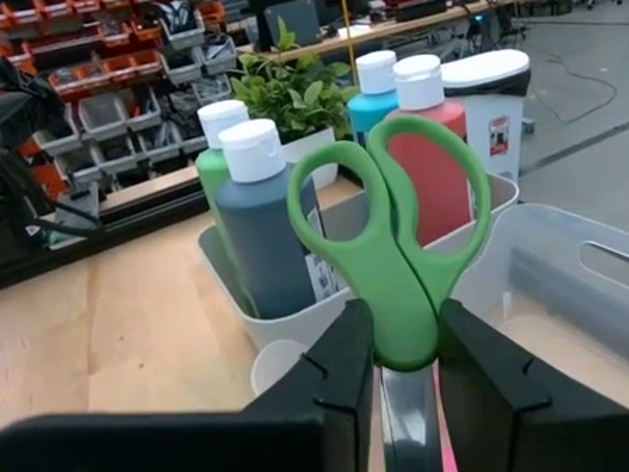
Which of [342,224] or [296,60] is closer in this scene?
[342,224]

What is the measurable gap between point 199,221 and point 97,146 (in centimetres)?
172.5

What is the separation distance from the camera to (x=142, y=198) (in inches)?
23.54

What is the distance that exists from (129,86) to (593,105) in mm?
2753

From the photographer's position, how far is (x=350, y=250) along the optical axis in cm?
11.0

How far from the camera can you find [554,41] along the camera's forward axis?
4.43 meters

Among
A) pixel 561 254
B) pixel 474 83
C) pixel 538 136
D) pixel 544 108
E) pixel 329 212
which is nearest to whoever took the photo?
pixel 561 254

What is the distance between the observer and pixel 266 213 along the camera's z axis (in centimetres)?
21.3

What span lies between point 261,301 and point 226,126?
0.336 feet

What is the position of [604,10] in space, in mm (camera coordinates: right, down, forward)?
(3369, -2628, 4971)

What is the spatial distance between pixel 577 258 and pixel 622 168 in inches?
90.68

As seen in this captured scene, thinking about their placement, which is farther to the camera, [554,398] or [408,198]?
[408,198]

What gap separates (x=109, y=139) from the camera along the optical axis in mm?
2059

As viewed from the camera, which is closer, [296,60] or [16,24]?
[296,60]

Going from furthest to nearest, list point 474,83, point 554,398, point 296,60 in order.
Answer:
point 474,83 > point 296,60 > point 554,398

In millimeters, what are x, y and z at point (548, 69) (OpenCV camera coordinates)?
(2012, -1435, 3725)

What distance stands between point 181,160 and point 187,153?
0.05 metres

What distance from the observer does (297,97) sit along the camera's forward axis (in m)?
0.48

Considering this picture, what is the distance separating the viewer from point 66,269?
51.6 cm

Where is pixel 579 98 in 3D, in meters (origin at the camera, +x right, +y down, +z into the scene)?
(1.852, -0.962, 3.005)

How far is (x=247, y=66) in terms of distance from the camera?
500 millimetres

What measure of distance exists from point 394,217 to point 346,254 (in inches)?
0.65

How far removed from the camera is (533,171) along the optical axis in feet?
7.38
